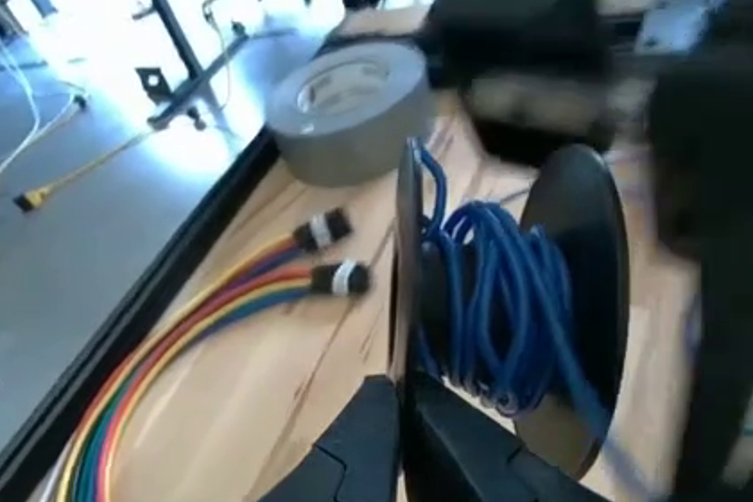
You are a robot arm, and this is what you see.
Operator: Any idea how far the tape roll located at [350, 104] is from the small black spool located at [572, 208]?
A: 37.1 centimetres
B: 17.2 centimetres
Robot: A
Operator: Determine the physical width of the tape roll.
A: 25.3 centimetres
B: 50.3 centimetres
C: 12.8 centimetres
Robot: C
